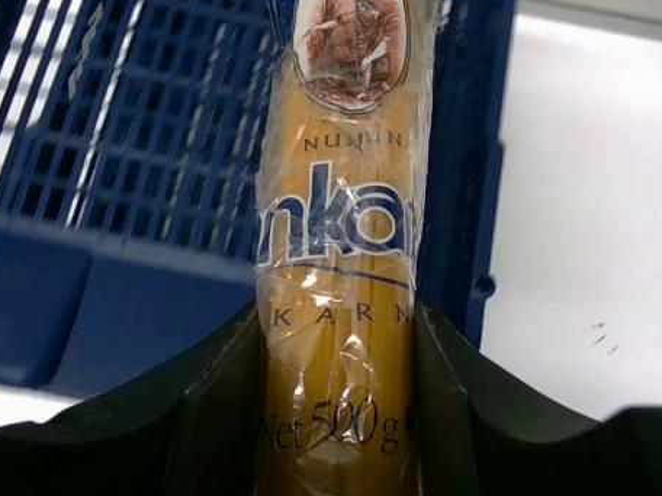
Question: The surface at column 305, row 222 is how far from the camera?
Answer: about 129 millimeters

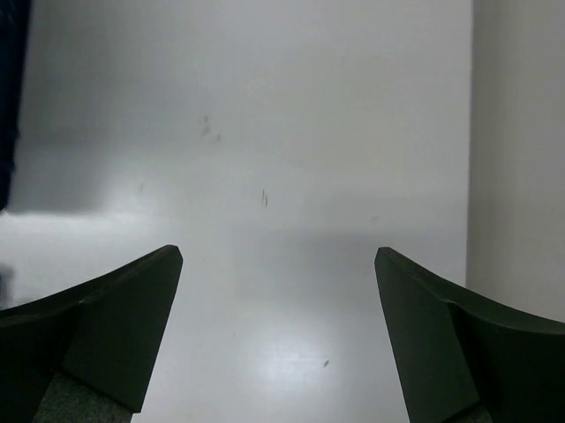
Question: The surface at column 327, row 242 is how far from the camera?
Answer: about 369 millimeters

